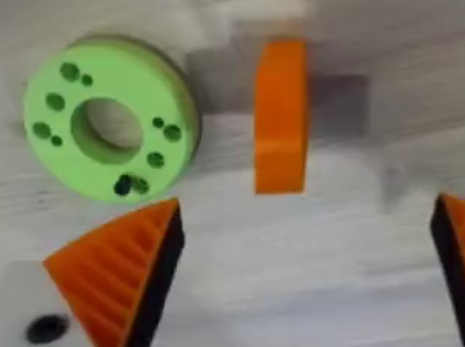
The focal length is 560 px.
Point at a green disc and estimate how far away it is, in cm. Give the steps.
Position in the image: (109, 69)
Endpoints: (52, 59), (173, 180)
Span in the image = √((173 - 52)² + (180 - 59)²) = 171 px
Physical span ≈ 8.5 cm
Depth = focal length · physical span / span in the image = 560 · 8.5 / 171 = 27.8 cm
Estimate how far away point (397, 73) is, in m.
0.288
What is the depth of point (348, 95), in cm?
29.5
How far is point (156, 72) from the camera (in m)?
0.277
